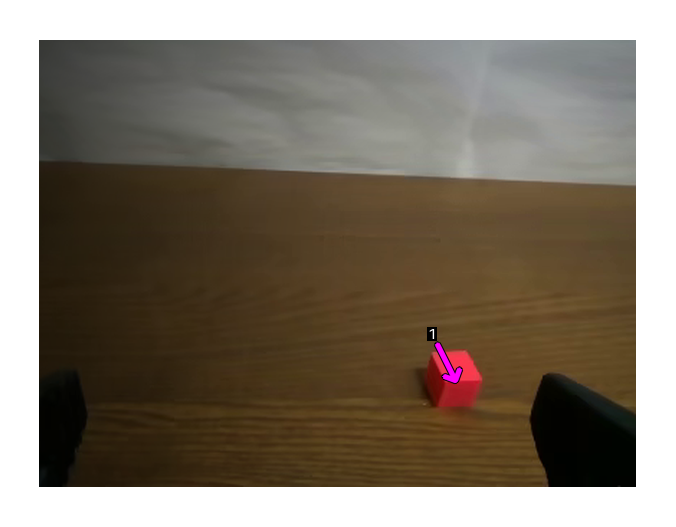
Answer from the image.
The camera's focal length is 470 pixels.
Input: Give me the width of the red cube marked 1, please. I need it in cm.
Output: 3.6 centimetres
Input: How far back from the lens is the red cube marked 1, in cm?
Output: 29.9 centimetres
